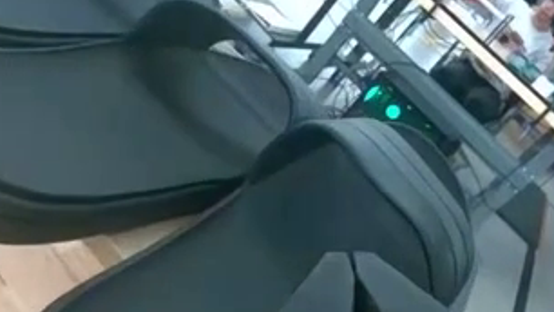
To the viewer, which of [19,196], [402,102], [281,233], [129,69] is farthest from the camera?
[402,102]

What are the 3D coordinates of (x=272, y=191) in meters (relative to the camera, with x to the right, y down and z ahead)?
(-0.002, 0.015, 0.251)

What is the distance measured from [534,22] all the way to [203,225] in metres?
3.36

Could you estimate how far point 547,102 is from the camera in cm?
263.7

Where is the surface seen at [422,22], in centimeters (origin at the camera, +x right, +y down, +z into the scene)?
(75.3, -68.4, 304.2)

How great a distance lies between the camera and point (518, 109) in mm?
2877

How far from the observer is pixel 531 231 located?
391.2 centimetres

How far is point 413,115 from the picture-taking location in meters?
2.79

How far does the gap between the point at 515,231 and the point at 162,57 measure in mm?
3833

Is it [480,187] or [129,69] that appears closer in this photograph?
[129,69]

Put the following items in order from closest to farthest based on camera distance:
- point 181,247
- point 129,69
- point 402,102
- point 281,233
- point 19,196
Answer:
1. point 19,196
2. point 181,247
3. point 281,233
4. point 129,69
5. point 402,102

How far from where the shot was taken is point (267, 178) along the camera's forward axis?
0.26m

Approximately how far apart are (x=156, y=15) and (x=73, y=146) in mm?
108

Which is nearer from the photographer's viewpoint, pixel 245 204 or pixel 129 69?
pixel 245 204

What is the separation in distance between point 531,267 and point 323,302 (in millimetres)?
3757

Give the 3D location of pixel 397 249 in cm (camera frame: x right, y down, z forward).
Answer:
(4.7, 3.7, 22.9)

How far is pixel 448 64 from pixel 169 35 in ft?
9.59

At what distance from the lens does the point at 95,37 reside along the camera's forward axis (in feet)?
0.90

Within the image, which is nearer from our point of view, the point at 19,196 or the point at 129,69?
the point at 19,196

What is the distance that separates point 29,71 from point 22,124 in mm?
33

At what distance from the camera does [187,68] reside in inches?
12.10

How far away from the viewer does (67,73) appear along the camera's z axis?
0.24 metres

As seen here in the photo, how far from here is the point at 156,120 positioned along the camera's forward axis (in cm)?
26.1
